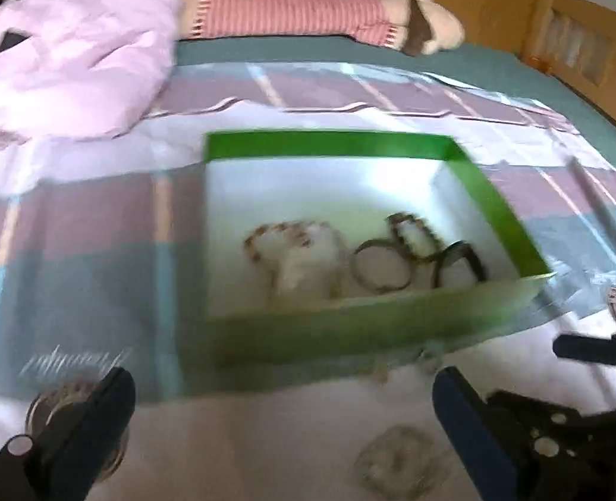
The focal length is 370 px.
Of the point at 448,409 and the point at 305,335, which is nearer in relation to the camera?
the point at 448,409

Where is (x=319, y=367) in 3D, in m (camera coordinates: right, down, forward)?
(0.009, 0.084, 0.256)

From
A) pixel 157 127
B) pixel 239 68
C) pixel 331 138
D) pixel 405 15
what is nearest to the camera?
pixel 331 138

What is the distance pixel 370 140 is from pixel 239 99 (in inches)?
10.92

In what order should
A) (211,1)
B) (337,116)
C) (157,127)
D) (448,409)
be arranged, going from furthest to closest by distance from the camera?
(211,1), (337,116), (157,127), (448,409)

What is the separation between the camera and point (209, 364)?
24.5 cm

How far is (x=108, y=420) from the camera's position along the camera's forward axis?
0.264 ft

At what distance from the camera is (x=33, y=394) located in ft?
0.647

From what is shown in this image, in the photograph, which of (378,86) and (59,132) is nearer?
(59,132)

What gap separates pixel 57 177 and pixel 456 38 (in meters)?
1.134

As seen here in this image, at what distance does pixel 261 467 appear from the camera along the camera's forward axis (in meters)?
0.201

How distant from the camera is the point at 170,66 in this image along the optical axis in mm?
560

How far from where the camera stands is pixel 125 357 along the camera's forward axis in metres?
0.237

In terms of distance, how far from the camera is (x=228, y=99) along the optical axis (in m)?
0.510

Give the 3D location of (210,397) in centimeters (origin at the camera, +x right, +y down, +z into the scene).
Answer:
(-6.5, 10.0, 22.9)

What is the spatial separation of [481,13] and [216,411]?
1.642 metres

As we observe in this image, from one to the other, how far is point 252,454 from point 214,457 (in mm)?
25

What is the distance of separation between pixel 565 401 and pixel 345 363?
214 mm

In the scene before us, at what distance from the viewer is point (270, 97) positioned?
1.825 feet

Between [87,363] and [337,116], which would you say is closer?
[87,363]

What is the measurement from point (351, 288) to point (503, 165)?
377 mm

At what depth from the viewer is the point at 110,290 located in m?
0.275

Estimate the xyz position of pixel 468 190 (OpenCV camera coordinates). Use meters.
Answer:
(0.173, -0.066, 0.364)
